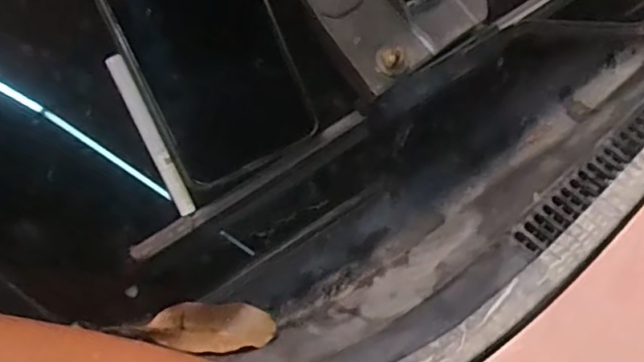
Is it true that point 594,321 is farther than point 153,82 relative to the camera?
Yes

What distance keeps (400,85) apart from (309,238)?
0.313 feet

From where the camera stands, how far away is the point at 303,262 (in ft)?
1.130

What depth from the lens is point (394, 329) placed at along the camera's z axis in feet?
1.065

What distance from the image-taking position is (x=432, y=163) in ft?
1.239

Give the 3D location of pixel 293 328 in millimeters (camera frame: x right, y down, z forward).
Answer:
(-15, 76, 328)

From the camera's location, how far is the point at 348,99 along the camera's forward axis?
349 mm

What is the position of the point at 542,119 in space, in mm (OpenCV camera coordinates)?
(142, -39, 411)

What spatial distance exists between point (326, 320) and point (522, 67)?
207mm

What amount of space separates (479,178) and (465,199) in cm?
1.8

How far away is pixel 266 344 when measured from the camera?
321 millimetres

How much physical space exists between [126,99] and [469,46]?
18.8 cm

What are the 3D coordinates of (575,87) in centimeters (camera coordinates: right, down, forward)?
(17.1, -6.3, 43.0)

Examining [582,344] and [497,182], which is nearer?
[582,344]

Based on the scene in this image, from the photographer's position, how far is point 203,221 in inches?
12.37

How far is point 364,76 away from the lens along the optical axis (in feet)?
1.079

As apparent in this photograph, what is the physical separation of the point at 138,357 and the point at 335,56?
0.183 metres

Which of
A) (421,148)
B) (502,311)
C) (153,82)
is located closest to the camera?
(153,82)

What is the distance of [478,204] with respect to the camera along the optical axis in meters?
0.375

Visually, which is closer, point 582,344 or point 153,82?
point 153,82

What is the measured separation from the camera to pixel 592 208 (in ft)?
1.203

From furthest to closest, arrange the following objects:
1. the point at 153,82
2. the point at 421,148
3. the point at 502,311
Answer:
the point at 421,148, the point at 502,311, the point at 153,82

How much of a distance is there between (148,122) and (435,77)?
0.506 feet
